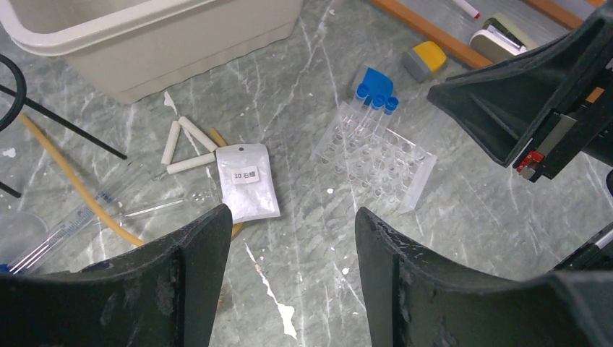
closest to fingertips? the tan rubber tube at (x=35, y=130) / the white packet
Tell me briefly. Looks like the white packet.
